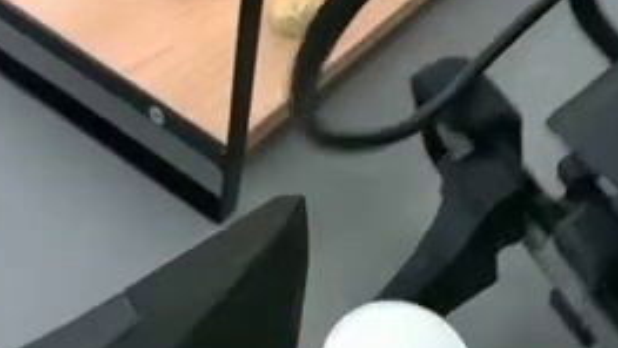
Query: What's the distance from my viewpoint to the spot at (x=489, y=149)? (Unit: inches) Just the number.
Result: 10.0
Query: What's the distance from my viewpoint to the spot at (x=457, y=137)? (Unit: inches) Just the number.
Result: 10.4
Query: What's the distance from my viewpoint to the spot at (x=22, y=328)? (Unit: inches) Just the number.
Result: 11.4
Query: What's the distance from my viewpoint to the spot at (x=471, y=182)? (Unit: inches) Just the number.
Result: 9.9
Query: What's the distance from my viewpoint to the spot at (x=565, y=269)? (Unit: inches) Just the number.
Result: 9.3
Query: What's the distance from my viewpoint to the spot at (x=163, y=69)? (Unit: inches) Just the number.
Result: 12.6
Query: Estimate depth: the spot at (x=348, y=248). (Unit: inches) Just the number.
Result: 13.0
Query: Between the spot at (x=471, y=182) and the spot at (x=22, y=328), how far is it? (Unit: inches) Just the number.
Result: 6.5
